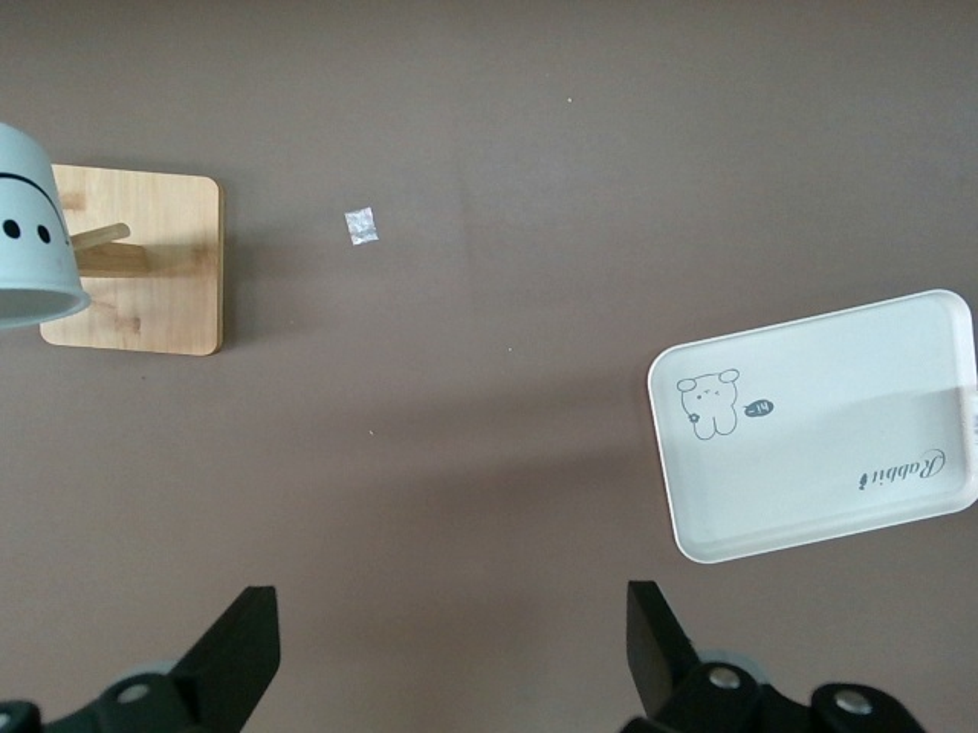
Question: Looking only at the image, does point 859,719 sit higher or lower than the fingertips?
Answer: Point 859,719 is lower in the image.

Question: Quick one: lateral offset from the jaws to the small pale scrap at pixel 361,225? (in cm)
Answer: For the small pale scrap at pixel 361,225: 11 centimeters left.

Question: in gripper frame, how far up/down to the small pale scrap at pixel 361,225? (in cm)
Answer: The up/down offset of the small pale scrap at pixel 361,225 from the tool axis, in gripper coordinates, is 16 centimeters up.

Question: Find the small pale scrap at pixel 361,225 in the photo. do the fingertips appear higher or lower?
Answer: In the photo, the fingertips appear lower than the small pale scrap at pixel 361,225.

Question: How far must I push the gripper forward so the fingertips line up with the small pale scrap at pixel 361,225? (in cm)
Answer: Around 39 centimeters to go.

